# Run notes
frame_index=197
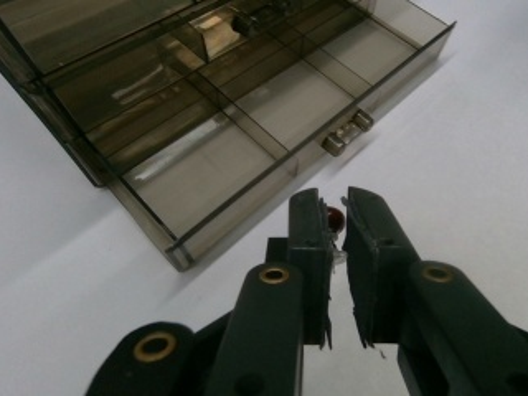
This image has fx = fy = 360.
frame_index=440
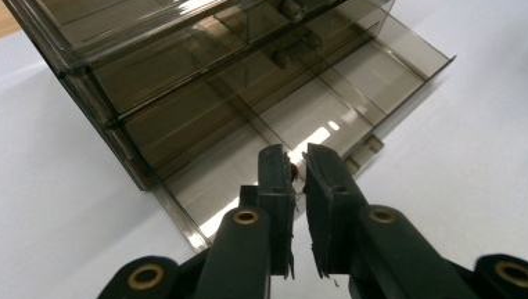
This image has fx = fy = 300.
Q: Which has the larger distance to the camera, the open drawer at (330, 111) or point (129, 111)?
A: the open drawer at (330, 111)
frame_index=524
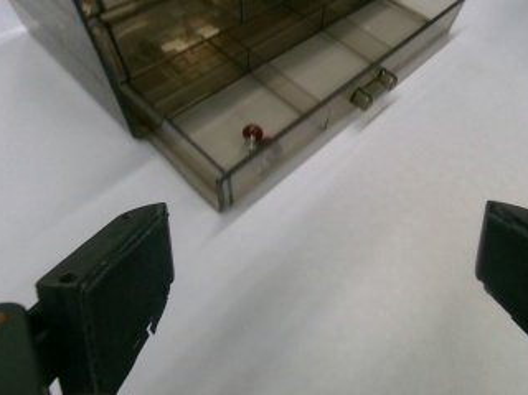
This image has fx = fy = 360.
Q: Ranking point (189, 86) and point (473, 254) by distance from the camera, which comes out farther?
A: point (189, 86)
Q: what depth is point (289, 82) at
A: about 22.8 centimeters
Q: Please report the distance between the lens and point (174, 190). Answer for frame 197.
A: about 19.9 centimeters
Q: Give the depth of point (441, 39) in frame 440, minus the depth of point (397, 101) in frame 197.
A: 4.8 centimeters
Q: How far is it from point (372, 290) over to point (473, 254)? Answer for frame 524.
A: about 5.6 centimeters
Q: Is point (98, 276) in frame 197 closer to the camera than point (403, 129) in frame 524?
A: yes
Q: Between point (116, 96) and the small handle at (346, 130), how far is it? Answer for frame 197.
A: about 11.7 centimeters
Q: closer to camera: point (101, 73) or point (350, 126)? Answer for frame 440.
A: point (101, 73)
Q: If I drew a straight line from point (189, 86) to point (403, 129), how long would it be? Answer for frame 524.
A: about 12.8 centimeters
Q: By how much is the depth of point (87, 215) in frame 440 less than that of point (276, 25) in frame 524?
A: 4.8 centimeters
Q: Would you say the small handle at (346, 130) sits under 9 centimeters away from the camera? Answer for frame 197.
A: no
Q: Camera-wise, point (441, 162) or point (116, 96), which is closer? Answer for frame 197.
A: point (116, 96)
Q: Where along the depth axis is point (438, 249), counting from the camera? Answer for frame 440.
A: about 18.4 centimeters
